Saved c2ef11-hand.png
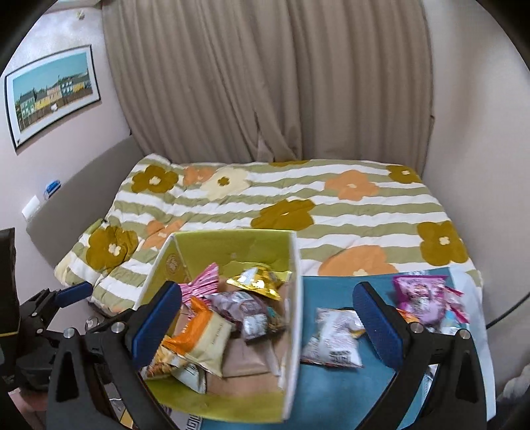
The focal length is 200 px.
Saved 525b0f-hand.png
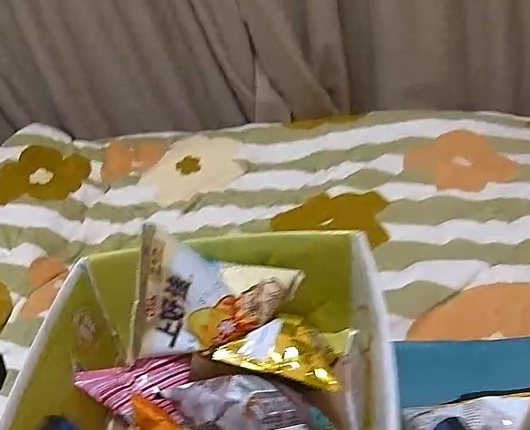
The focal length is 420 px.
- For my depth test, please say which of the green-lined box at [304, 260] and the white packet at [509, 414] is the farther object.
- the green-lined box
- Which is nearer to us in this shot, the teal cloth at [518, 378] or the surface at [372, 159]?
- the teal cloth at [518, 378]
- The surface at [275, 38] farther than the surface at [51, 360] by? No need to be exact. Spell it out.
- eight hundred eighty-three millimetres
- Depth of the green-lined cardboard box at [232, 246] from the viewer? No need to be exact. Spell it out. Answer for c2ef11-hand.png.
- four hundred millimetres
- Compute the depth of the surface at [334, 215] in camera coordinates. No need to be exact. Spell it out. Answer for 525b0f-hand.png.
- eight hundred forty-nine millimetres
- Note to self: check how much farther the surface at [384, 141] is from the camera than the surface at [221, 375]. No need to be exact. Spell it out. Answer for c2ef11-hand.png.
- nine hundred thirty millimetres
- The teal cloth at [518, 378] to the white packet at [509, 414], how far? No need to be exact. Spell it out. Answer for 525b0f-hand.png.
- ninety-five millimetres
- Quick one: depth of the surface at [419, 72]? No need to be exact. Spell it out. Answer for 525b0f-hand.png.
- one thousand two hundred forty-nine millimetres
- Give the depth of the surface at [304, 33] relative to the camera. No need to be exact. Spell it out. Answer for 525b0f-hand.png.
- one thousand two hundred thirty-three millimetres
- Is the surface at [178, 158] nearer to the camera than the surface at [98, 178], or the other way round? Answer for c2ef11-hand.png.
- the surface at [98, 178]
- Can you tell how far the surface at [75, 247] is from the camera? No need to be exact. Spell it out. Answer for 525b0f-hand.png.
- nine hundred thirty-three millimetres
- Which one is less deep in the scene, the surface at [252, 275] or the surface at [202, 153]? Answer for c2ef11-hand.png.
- the surface at [252, 275]
